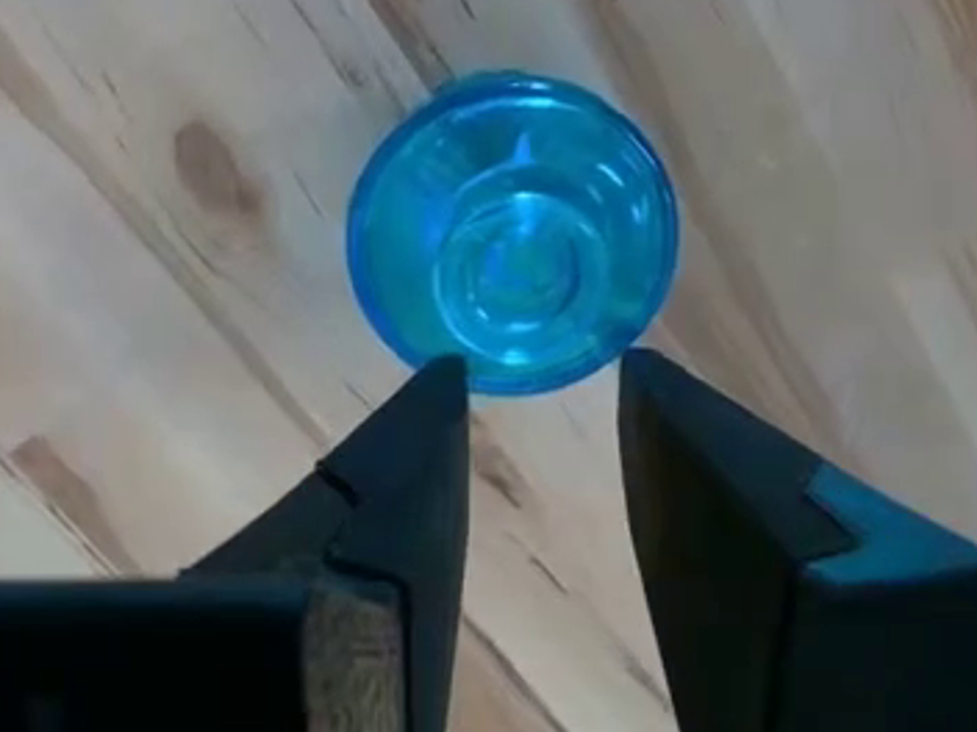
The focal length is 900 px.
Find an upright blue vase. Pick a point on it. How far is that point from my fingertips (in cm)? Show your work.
Where the fingertips would meet: at (546, 388), depth ≈ 10.9 cm
Upright blue vase: at (509, 270), depth ≈ 17.4 cm
Ahead = object depth - fingertip depth = 17.4 - 10.9 = 6.5 cm
Right of the fingertips ≈ -0.1 cm
Down from the fingertips ≈ -1.2 cm
Distance = √(ahead² + right² + down²) = √(6.5² + (-0.1)² + (-1.2)²) = 6.6 cm
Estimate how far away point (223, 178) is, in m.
0.261
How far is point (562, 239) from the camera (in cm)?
17.4
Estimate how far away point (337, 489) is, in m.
0.070
